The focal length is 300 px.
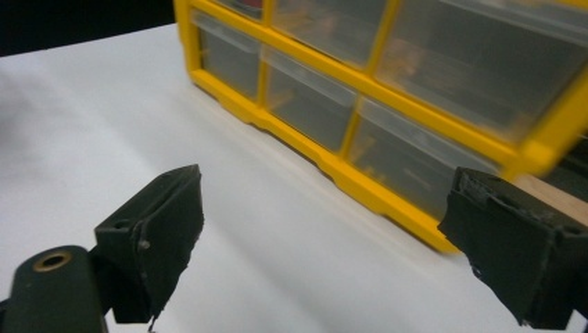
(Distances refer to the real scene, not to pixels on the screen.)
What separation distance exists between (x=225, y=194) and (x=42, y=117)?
23.8cm

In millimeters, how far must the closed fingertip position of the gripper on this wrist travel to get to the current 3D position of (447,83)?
153

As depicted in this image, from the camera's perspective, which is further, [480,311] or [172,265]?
[480,311]

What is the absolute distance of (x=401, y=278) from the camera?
0.253 m

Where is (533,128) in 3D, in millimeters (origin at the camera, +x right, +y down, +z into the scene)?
(150, -24, 188)

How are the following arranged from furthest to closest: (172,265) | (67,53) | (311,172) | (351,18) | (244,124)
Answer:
(67,53) > (244,124) > (311,172) > (351,18) > (172,265)

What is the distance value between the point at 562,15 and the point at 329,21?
5.96 inches

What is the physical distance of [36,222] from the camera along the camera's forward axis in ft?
0.810

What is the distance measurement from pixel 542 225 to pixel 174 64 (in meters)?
0.492

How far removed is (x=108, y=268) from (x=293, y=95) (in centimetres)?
27.4

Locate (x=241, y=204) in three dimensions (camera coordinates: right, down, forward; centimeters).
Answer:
(-4.9, 3.7, 28.7)

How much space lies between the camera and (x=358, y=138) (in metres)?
0.285

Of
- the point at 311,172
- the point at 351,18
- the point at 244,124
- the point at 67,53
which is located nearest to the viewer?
the point at 351,18

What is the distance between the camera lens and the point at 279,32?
292 mm

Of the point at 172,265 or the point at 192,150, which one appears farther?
the point at 192,150

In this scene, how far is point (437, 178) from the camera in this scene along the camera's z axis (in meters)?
0.250

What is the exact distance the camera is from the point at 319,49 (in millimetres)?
270

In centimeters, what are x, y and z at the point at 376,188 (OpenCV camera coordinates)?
(8.0, 2.1, 29.1)

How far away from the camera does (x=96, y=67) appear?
42.8 cm

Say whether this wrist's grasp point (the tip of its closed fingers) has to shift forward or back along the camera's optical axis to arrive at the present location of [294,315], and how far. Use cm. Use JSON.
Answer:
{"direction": "forward", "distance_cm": 10.9}

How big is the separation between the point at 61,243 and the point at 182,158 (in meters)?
0.127

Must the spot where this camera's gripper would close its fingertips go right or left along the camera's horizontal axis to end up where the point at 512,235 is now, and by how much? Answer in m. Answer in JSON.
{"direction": "right", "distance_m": 0.042}

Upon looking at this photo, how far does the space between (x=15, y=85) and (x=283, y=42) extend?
0.348 m

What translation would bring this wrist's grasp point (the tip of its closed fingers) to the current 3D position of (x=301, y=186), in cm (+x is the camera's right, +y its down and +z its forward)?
(-0.1, 1.5, 20.1)

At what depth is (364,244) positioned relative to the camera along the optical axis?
0.273 m

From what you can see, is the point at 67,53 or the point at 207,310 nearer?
the point at 207,310

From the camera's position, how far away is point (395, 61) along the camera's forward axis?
227mm
